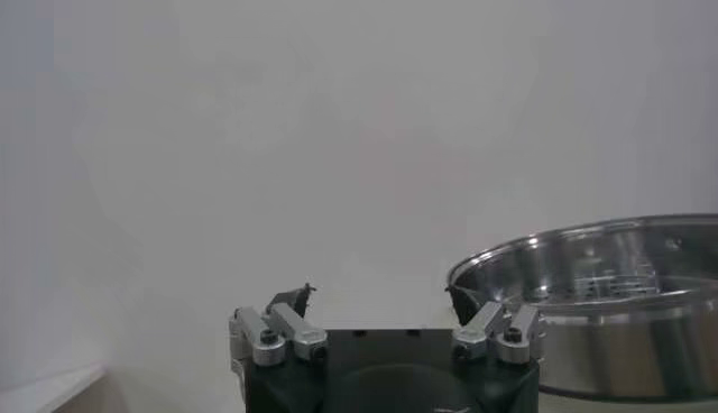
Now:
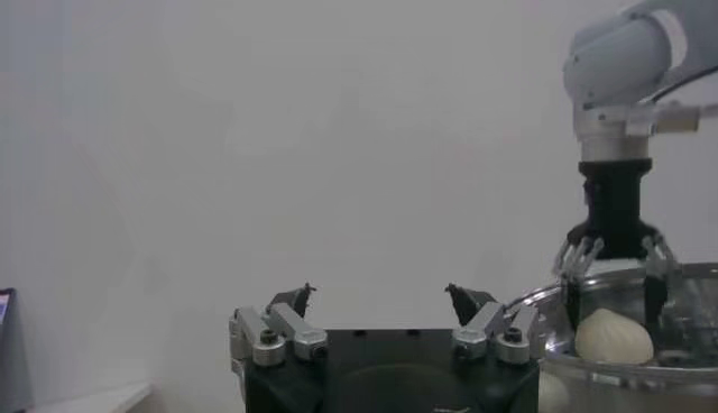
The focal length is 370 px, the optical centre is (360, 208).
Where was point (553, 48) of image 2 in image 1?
[501, 18]
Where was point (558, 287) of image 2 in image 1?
[504, 247]
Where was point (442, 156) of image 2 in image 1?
[395, 126]
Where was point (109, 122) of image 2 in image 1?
[39, 93]
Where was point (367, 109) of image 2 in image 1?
[319, 78]
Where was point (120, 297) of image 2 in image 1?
[65, 279]
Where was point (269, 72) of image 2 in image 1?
[216, 39]
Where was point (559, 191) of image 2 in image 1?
[507, 159]
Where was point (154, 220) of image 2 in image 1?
[98, 197]
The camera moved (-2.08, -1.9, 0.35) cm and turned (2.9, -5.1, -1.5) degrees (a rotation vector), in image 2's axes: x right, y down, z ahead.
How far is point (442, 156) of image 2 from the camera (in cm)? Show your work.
In image 1: (395, 126)
Lens distortion: small
Corrected for the turn = (395, 126) rotated by (-2.9, 5.1, 1.5) degrees = (430, 146)
Shift in x = 430 - 442 = -12 px
Pixels from centre = 430 - 360 = 70 px
Depth = (focal length * move right - pixels from centre * move ahead) / shift = (370 * (-2.08) - 70 * 0.35) / (-12) = (-769.6 - 24.5) / (-12) = -794.1 / (-12) = 66.2 cm
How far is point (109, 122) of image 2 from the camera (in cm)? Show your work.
In image 1: (39, 93)
Lens distortion: small
Corrected for the turn = (39, 93) rotated by (-2.9, 5.1, 1.5) degrees = (99, 113)
Shift in x = 99 - 109 = -10 px
Pixels from centre = 99 - 360 = -261 px
Depth = (focal length * move right - pixels from centre * move ahead) / shift = (370 * (-2.08) - (-261) * 0.35) / (-10) = (-769.6 - (-91.35)) / (-10) = -678.25 / (-10) = 67.8 cm
